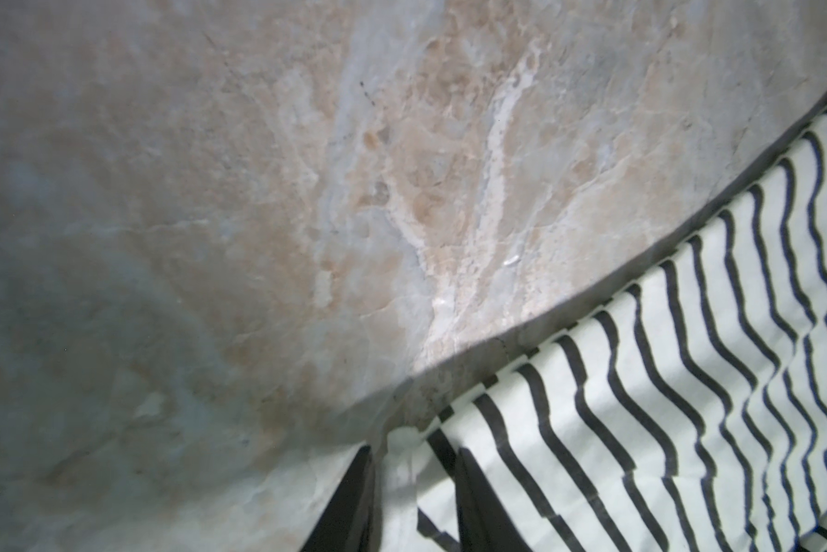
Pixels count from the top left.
### How much farther forward along the approach axis is the striped cloth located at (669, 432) than the fingertips? Round it. Don't use digits.
three centimetres

### L/R offset to the striped cloth from the tips? Round it. Don't use digits.
eleven centimetres right

